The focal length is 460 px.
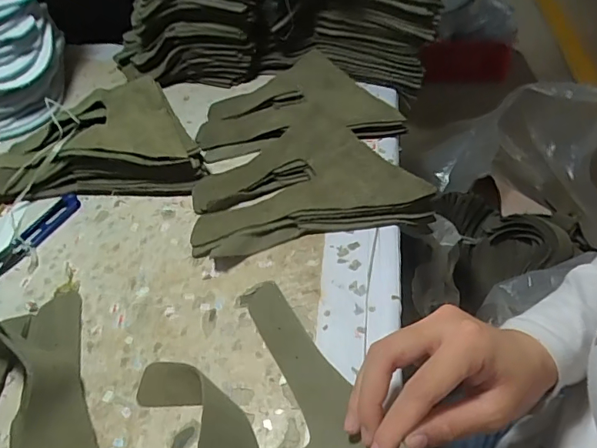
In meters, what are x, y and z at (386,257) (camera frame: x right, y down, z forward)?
(0.074, 0.028, 0.383)

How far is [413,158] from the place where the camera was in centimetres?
65.7

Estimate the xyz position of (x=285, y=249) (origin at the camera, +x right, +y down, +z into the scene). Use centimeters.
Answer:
(-1.1, 2.2, 39.9)

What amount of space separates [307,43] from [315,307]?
0.343 meters

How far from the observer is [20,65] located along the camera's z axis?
513 mm

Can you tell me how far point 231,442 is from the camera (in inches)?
11.36

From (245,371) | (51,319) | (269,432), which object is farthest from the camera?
(51,319)

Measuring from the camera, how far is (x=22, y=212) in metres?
0.465

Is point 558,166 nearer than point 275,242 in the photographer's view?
No

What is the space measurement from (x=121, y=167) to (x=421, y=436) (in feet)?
1.161

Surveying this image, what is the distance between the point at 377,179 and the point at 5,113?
1.415 feet

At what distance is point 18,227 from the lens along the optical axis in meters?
0.446

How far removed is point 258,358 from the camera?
33.1cm

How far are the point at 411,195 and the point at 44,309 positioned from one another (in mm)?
311

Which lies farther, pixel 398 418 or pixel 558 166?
pixel 558 166

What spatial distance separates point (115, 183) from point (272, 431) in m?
0.287

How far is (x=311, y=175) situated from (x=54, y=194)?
10.18 inches

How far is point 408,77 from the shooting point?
0.522 metres

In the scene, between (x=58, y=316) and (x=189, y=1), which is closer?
(x=58, y=316)

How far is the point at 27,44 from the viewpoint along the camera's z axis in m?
0.518

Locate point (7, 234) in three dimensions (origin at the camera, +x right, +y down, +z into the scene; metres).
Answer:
(-0.269, 0.010, 0.439)

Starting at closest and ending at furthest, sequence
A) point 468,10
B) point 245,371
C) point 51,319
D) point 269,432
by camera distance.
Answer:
point 269,432, point 245,371, point 51,319, point 468,10

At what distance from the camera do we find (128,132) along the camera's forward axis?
45.0 cm
